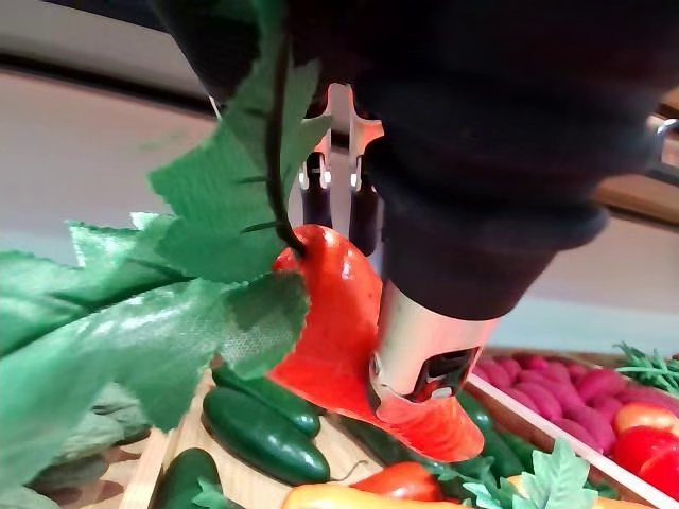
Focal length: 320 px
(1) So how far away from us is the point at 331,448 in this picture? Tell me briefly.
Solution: 33.3 centimetres or so.
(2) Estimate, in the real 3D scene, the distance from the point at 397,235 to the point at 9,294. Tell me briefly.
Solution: ~9.0 centimetres
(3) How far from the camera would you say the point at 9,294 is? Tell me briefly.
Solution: 7.3 centimetres.
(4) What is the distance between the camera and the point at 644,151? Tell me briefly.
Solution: That's 5.3 centimetres.
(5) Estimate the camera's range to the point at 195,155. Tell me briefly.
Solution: Approximately 6.9 centimetres.
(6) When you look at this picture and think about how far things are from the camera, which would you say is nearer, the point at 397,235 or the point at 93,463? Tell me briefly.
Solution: It looks like the point at 397,235 is nearer.
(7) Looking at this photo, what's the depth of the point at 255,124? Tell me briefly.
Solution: Its depth is about 6.9 centimetres.
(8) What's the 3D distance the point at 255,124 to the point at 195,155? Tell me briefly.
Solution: approx 1.4 centimetres
